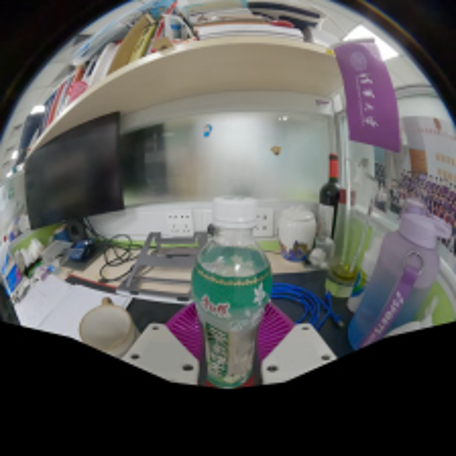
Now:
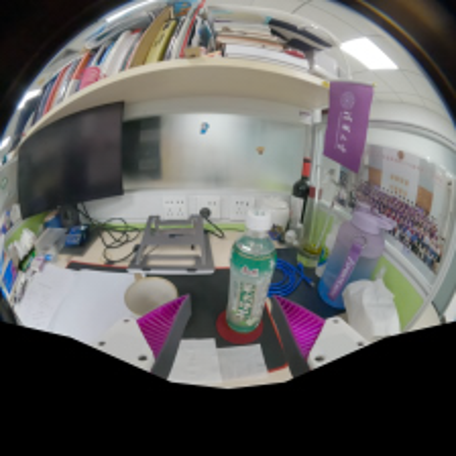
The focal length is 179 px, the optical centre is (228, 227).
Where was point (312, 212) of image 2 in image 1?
[344, 223]
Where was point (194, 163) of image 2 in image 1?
[200, 172]
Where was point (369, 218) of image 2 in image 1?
[424, 223]
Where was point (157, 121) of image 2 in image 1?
[160, 129]
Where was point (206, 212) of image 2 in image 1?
[212, 228]
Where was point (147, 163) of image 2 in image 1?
[152, 176]
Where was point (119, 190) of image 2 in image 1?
[119, 204]
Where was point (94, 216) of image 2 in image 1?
[101, 232]
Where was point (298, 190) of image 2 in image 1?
[326, 195]
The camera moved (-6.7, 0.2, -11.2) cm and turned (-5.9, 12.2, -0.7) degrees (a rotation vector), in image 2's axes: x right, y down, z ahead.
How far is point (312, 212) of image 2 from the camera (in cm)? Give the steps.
Match in image 1: (344, 223)
Lens distortion: too large to triangulate
Depth ~ 45.4 cm
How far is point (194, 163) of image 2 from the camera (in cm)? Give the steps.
Match in image 1: (200, 172)
Lens distortion: small
Without the rotation = (200, 172) rotated by (5.9, -12.2, 0.7) degrees = (158, 146)
Parallax in x = 158 - 194 = -36 px
Pixels from centre = 158 - 228 = -70 px
Depth = (focal length * move right - pixels from centre * move ahead) / parallax = (179 * (-6.7) - (-70) * (-11.2)) / (-36) = (-1199.3 - 784) / (-36) = -1983.3 / (-36) = 55.1 cm
